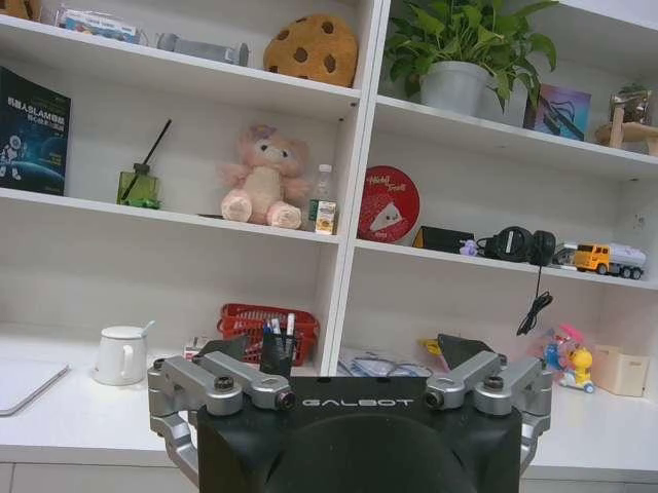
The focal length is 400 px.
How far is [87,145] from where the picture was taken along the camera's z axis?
842 millimetres

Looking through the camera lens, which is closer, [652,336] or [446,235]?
[446,235]

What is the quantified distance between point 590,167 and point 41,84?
4.136 ft

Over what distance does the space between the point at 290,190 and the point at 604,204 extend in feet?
2.793

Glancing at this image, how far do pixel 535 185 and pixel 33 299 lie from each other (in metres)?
1.205

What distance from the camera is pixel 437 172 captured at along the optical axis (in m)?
0.980

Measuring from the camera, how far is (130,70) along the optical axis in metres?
0.761

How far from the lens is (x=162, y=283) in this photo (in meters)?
0.894

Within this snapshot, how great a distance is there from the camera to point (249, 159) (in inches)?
32.30

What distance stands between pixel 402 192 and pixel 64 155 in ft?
2.386

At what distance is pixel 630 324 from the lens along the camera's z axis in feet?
3.609

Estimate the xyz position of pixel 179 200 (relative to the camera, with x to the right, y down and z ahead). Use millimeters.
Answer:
(-318, -106, 886)

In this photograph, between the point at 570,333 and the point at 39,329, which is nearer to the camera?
the point at 39,329

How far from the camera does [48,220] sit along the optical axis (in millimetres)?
843

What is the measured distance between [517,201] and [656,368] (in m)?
0.601

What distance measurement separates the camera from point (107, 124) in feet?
2.777

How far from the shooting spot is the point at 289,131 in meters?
0.876

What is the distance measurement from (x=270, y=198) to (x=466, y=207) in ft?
1.636

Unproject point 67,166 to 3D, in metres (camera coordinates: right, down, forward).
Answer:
(-0.539, -0.173, 0.840)

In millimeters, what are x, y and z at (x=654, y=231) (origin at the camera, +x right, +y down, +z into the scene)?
(901, -47, 1085)

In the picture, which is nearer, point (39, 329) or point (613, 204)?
point (39, 329)
